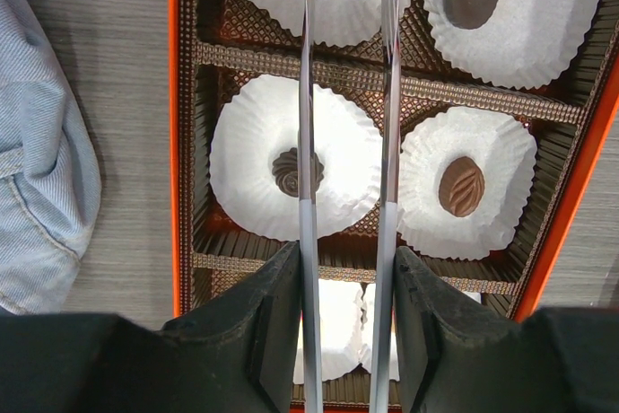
From the fingertips, how far forward (along the gripper axis) is the dark swirl chocolate located at <283, 165>? Use cm. Digits only.
7.4

Say whether the dark swirl chocolate located at <283, 165> is left of the gripper. Reply YES or NO.
YES.

